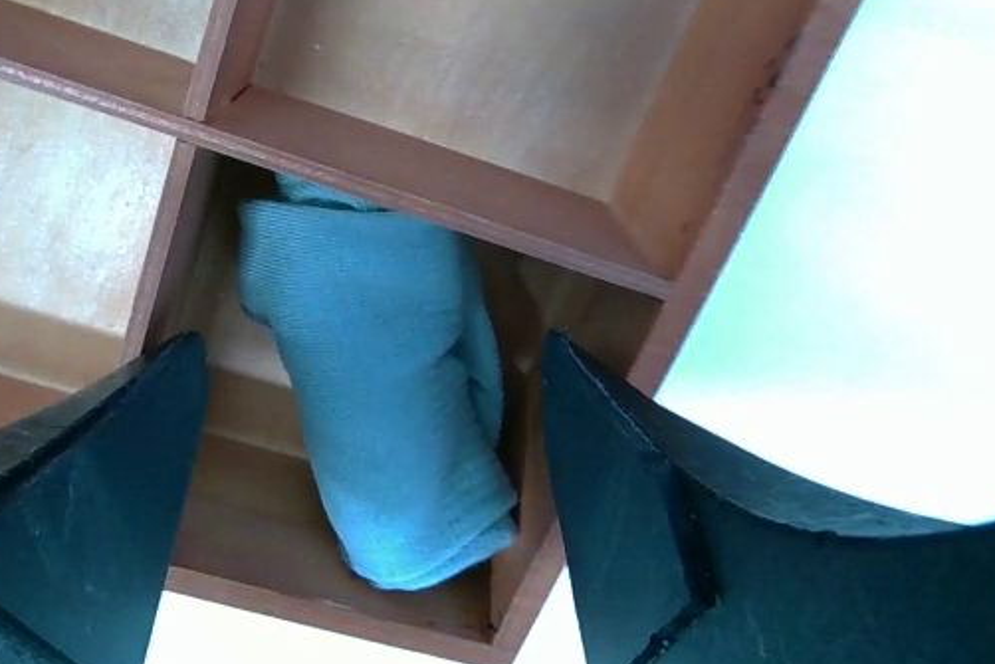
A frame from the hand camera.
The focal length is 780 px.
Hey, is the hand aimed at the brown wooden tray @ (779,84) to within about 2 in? No
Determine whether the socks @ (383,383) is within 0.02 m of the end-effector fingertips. Yes
